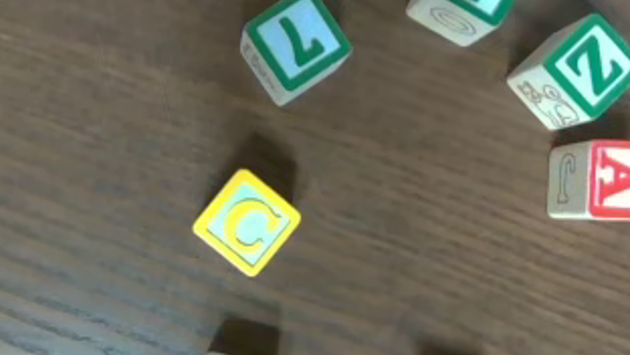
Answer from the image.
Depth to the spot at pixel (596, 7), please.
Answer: About 30.1 cm from the camera.
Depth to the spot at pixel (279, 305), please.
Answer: About 27.0 cm from the camera.
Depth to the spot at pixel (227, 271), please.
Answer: About 26.7 cm from the camera.
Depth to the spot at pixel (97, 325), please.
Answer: About 25.7 cm from the camera.
